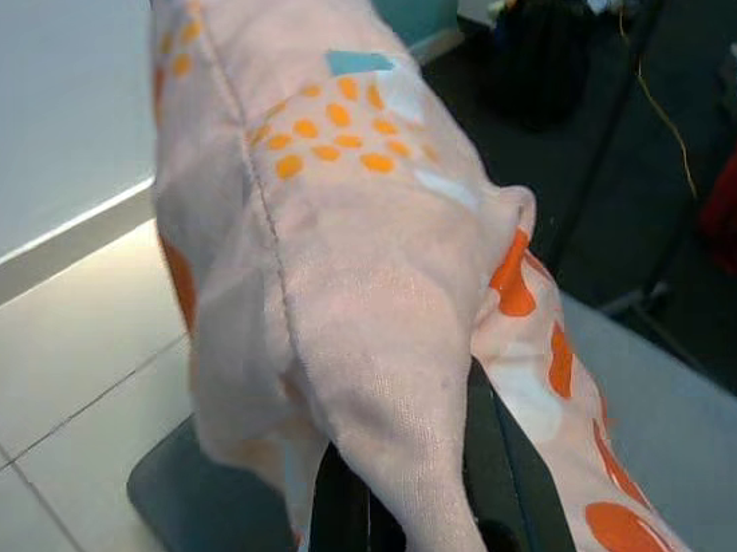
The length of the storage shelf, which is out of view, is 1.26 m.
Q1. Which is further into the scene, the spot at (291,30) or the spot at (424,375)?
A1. the spot at (291,30)

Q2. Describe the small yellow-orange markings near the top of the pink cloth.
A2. a cluster of small spots

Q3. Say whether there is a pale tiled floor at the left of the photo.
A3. Yes, there is a pale tiled floor at the left.

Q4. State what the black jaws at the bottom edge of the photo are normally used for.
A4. gripping and holding things

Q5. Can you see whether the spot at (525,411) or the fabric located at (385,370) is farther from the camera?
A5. the spot at (525,411)

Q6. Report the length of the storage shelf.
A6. The storage shelf is 1.26 m long.

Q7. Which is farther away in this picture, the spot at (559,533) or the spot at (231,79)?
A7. the spot at (231,79)

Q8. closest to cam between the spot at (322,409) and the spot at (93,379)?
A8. the spot at (322,409)

